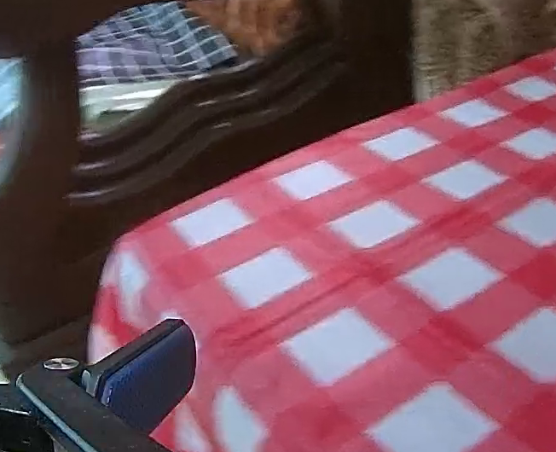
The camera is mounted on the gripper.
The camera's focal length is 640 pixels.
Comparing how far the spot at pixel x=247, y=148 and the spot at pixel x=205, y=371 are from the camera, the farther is the spot at pixel x=247, y=148.
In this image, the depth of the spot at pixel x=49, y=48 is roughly 22.8 inches.
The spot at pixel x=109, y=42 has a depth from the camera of 40.7 inches.
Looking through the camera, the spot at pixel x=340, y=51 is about 30.6 inches away.
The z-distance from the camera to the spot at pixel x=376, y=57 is 30.8 inches.
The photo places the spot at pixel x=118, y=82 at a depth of 32.5 inches.
